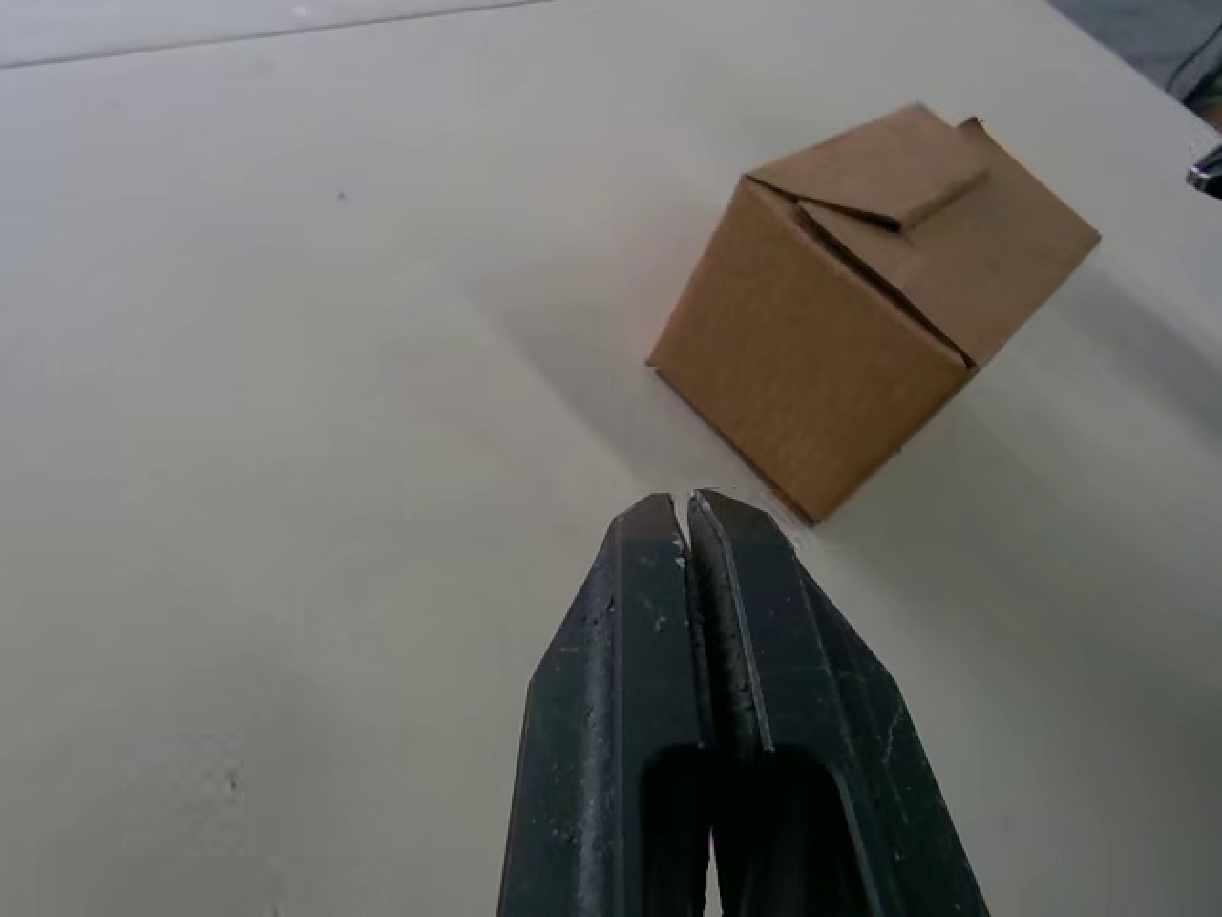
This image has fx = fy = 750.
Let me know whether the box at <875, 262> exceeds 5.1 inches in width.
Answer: No
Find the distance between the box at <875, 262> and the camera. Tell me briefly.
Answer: The box at <875, 262> lies at roughly 6 inches from the camera.
